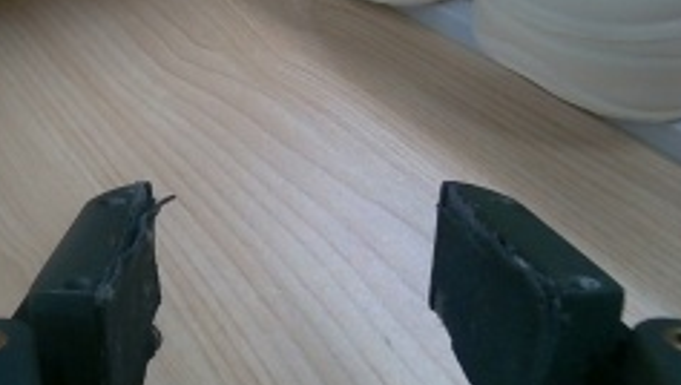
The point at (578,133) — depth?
21.7 cm from the camera.
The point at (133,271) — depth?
7.8 cm from the camera.
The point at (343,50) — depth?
25.8 cm from the camera.
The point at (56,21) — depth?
31.0 cm from the camera.
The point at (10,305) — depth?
22.2 cm from the camera.
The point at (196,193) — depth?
23.3 cm from the camera.
